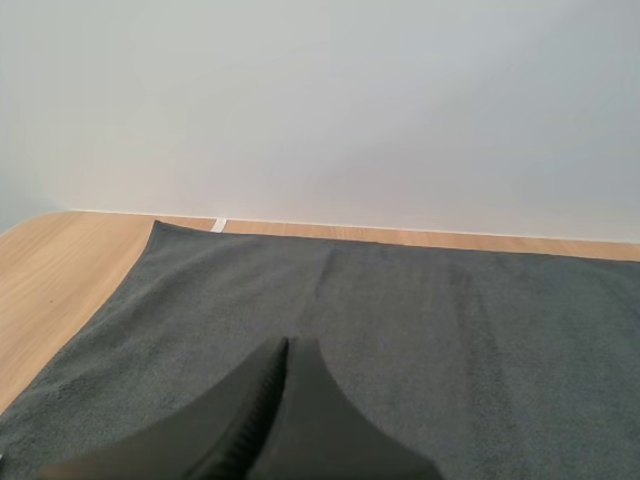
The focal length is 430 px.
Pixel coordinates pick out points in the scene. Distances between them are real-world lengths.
The distance from point x=403, y=174 to point x=324, y=61 is 5 inches.
The towel at pixel x=474, y=350 lies at roughly 13 inches from the camera.
Looking through the camera, point x=446, y=335 is about 13 inches away.
